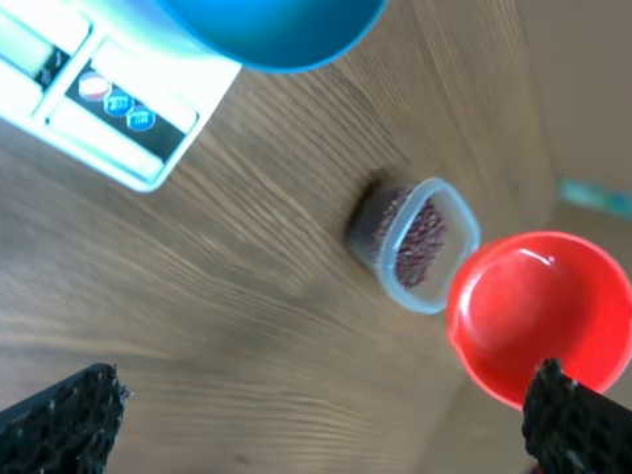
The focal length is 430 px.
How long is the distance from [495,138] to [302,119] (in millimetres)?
355

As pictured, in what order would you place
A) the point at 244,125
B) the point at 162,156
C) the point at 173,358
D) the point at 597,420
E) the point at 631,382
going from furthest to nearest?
the point at 631,382 > the point at 173,358 > the point at 244,125 > the point at 162,156 > the point at 597,420

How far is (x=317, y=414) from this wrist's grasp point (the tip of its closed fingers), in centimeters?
45.8

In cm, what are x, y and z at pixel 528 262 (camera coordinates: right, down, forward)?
(8.7, 1.0, 17.1)

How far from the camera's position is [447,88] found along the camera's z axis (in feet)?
1.564

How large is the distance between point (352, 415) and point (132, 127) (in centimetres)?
47.0

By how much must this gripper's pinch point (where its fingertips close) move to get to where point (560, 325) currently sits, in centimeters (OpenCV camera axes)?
(9.8, 0.2, 7.6)

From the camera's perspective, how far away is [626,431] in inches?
2.54

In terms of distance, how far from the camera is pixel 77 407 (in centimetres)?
8.1

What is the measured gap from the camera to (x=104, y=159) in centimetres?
25.2

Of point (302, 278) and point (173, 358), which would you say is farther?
point (302, 278)

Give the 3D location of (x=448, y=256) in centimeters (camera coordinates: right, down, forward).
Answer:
(15.6, 2.3, 50.0)

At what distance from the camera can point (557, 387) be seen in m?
0.083

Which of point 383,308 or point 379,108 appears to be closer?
point 379,108

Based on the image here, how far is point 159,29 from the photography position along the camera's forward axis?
0.768 feet

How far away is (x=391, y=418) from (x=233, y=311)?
0.406 metres

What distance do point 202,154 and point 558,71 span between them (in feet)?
1.704

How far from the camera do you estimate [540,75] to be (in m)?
0.596

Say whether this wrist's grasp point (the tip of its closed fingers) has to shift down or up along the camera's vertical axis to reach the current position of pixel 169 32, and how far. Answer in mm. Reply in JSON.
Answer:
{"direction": "up", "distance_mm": 147}

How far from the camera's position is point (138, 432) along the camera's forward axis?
1.147 ft

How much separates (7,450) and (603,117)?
28.79 inches

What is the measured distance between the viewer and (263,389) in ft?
1.427

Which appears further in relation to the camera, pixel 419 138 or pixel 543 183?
pixel 543 183

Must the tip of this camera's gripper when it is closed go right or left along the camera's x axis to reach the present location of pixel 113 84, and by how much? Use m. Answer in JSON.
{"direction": "left", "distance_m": 0.113}

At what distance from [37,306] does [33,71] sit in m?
0.139

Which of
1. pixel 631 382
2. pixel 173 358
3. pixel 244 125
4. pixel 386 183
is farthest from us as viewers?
pixel 631 382

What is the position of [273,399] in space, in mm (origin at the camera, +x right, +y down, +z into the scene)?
(-45, 171, 450)
